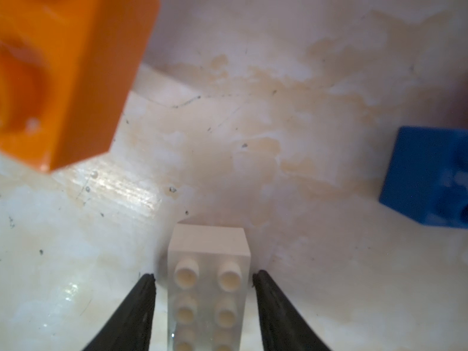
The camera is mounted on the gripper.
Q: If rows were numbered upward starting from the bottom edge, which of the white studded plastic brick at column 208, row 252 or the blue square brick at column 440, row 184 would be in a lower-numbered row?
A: the white studded plastic brick
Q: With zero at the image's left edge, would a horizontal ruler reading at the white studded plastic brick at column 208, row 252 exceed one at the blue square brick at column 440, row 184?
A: no
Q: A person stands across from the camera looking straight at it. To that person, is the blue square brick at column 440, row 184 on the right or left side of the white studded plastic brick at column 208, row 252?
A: left
